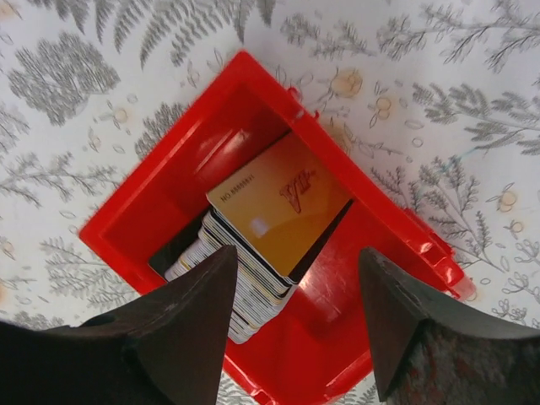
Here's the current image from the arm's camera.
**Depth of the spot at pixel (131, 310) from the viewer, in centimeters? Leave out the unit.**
8.3

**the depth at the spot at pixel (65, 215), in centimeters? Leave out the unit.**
27.1

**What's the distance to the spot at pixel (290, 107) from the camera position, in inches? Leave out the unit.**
6.0

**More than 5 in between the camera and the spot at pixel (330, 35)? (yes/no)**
yes

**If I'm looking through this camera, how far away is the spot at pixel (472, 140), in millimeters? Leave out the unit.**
218

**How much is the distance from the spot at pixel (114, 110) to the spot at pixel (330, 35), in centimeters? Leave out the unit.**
14.8

